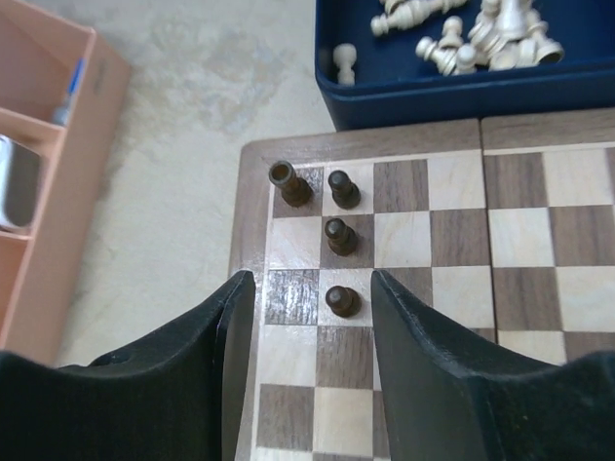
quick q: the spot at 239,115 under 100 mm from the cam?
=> no
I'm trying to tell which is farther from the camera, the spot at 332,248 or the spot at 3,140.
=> the spot at 3,140
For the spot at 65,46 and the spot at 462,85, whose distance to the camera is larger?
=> the spot at 65,46
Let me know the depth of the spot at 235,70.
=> 323 mm
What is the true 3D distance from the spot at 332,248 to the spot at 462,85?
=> 106 mm
